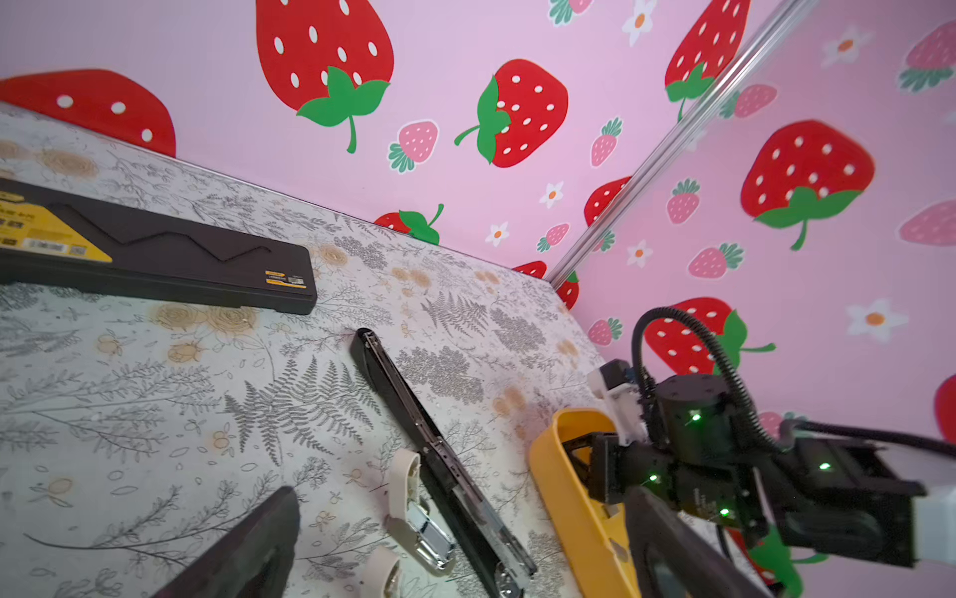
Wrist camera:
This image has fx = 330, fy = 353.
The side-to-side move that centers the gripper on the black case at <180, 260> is 259 mm left.
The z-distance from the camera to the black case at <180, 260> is 310 mm.
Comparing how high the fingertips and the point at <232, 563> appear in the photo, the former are higher.
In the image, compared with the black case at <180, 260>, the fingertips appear lower.
